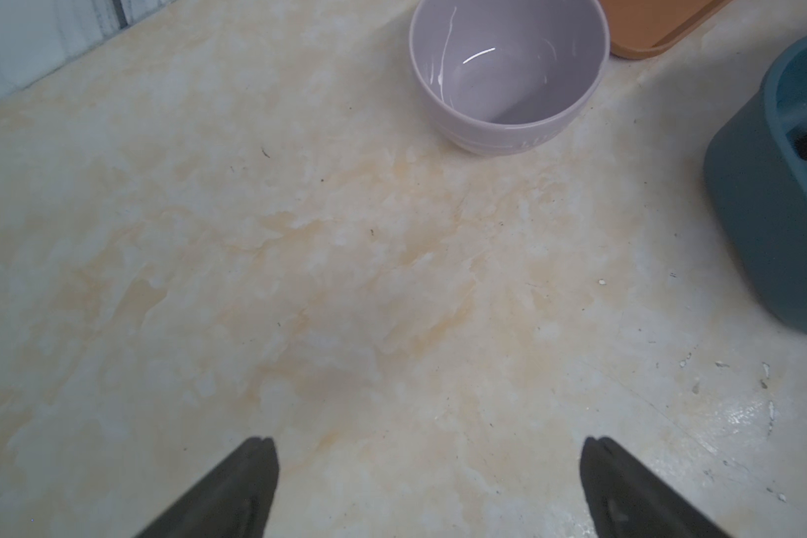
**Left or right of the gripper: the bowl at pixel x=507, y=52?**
right

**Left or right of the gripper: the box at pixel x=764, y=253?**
right

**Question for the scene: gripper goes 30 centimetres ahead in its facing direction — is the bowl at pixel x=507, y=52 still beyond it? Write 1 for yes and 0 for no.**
0

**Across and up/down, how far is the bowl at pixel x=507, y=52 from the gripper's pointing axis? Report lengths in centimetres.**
right: 6.2 and up: 10.3

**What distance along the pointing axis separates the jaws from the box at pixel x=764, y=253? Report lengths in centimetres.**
11.1

